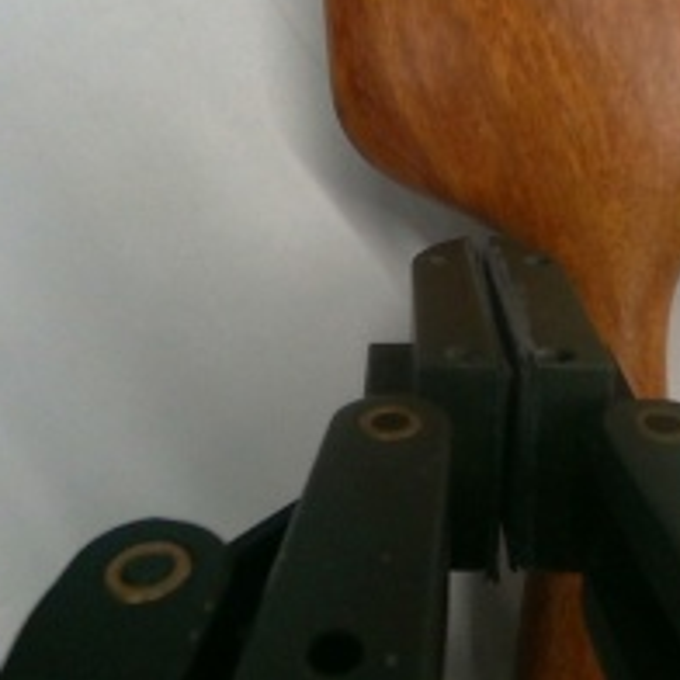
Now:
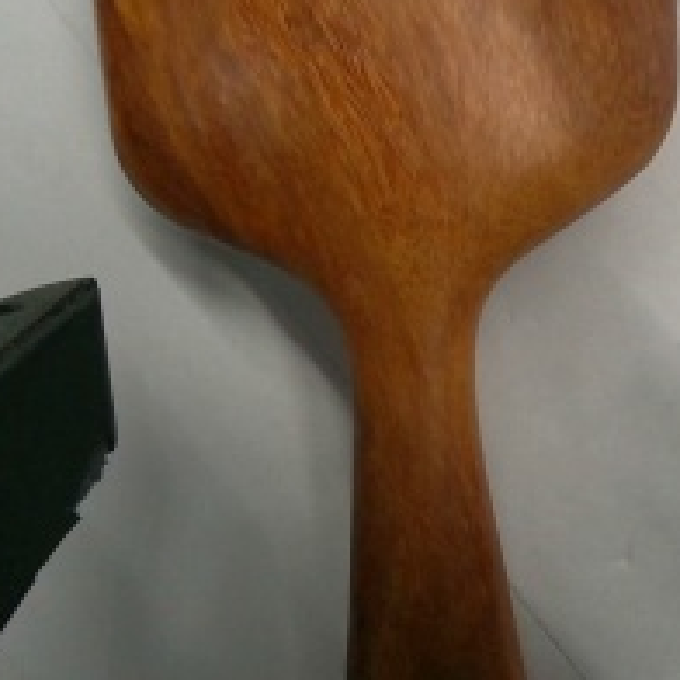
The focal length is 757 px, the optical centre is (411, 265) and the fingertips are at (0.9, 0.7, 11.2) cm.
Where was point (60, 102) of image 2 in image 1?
[256, 59]
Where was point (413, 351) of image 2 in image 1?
[617, 312]
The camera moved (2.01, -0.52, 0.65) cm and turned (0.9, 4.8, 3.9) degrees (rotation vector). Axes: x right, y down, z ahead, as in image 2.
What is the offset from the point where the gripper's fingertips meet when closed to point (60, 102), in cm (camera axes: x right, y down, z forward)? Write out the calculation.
Same point in image 1: (256, 59)
Lens distortion: small
Without the rotation = (256, 59) rotated by (-0.9, -4.8, -3.9) degrees = (176, 81)
Disparity in x = 176 - 60 = 116 px
Pixels from centre = 176 - 411 = -235 px
Depth = (focal length * move right - pixels from centre * move ahead) / disparity = (757 * 2.01 - (-235) * 0.65) / 116 = (1521.57 - (-152.75)) / 116 = 1674.32 / 116 = 14.4 cm
Right of the camera = (x - centre x) * depth / focal length = (60 - 411) * 14.4 / 757 = -6.7 cm
Down from the camera = (y - centre y) * depth / focal length = (102 - 265) * 14.4 / 757 = -3.1 cm
Offset = (right, down, depth) - fingertips = (-6.7, -3.1, 14.4) - (0.9, 0.7, 11.2) = (-7.6, -3.8, 3.2) cm
Would closing now pinch that exact spot? no
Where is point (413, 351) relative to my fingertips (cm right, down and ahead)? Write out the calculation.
Same point in image 1: (617, 312)
Lens distortion: small
Without the rotation = (617, 312) rotated by (-0.9, -4.8, -3.9) degrees = (554, 311)
Disparity in x = 554 - 413 = 141 px
Pixels from centre = 554 - 411 = 143 px
Depth = (focal length * move right - pixels from centre * move ahead) / disparity = (757 * 2.01 - 143 * 0.65) / 141 = (1521.57 - 92.95) / 141 = 1428.62 / 141 = 10.1 cm
Right of the camera = (x - centre x) * depth / focal length = (413 - 411) * 10.1 / 757 = 0.0 cm
Down from the camera = (y - centre y) * depth / focal length = (351 - 265) * 10.1 / 757 = 1.1 cm
Offset = (right, down, depth) - fingertips = (0.0, 1.1, 10.1) - (0.9, 0.7, 11.2) = (-0.9, 0.4, -1.1) cm
Would closing now pinch that exact spot? yes
